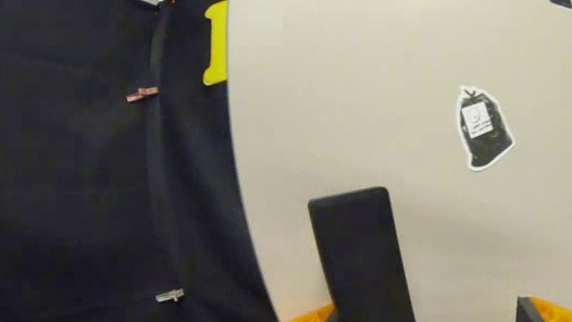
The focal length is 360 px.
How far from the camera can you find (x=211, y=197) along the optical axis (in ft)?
3.385

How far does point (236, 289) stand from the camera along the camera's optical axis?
1.009m

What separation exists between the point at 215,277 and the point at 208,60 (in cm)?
72.9

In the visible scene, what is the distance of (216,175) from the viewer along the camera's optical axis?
40.42 inches

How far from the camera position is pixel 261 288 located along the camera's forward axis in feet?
3.221

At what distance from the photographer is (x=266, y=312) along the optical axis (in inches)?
38.50

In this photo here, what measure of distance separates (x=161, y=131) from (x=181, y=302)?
1.951 feet

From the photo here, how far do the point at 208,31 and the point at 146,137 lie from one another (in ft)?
1.367

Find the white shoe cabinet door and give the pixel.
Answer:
(401, 53)

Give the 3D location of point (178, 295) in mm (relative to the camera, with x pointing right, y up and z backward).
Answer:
(-373, -456, -1014)

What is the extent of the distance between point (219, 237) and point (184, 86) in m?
0.520

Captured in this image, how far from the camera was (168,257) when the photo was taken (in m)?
1.045

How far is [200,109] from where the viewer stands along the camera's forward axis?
1051 mm

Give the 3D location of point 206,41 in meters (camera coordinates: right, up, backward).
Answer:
(-0.281, 0.410, -1.058)

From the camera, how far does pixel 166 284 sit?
39.77 inches
